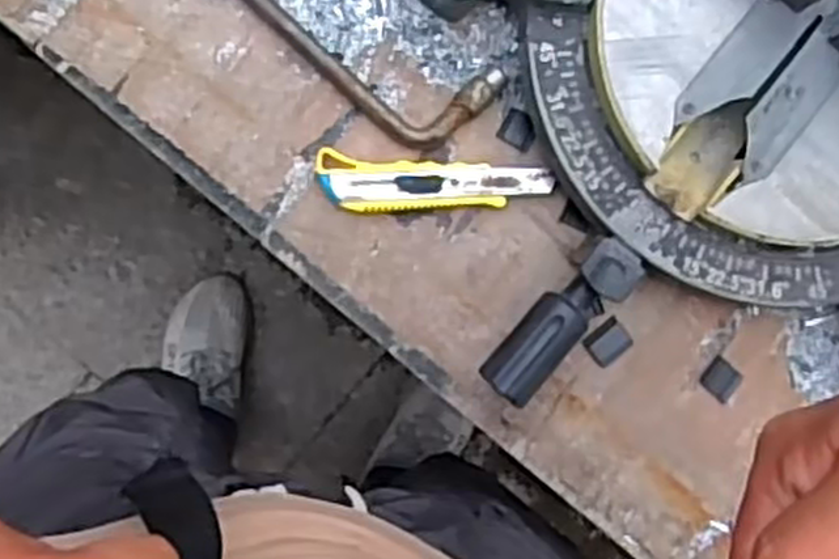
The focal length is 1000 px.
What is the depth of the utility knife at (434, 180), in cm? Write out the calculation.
Edges: (313, 171), (551, 193)
Physical size across the view ≈ 17.2 cm
Size in pixels = √((551 − 313)² + (193 − 171)²) = 239 px
Depth = focal length × physical size ÷ size in pixels = 1000 × 17.2 ÷ 239 = 72.0 cm
